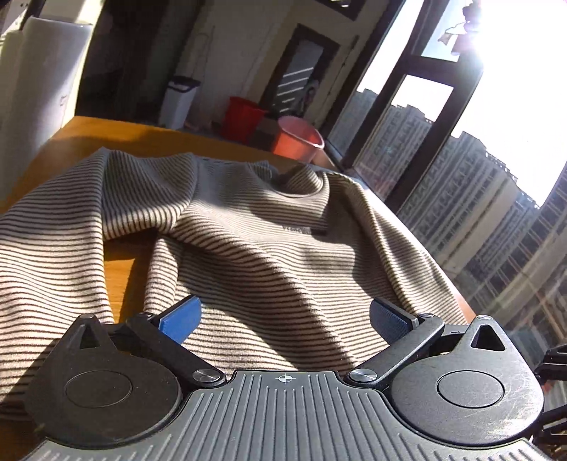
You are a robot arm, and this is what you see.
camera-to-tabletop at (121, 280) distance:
145 mm
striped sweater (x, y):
(248, 248)
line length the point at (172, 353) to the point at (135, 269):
111 mm
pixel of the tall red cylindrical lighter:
not in this picture
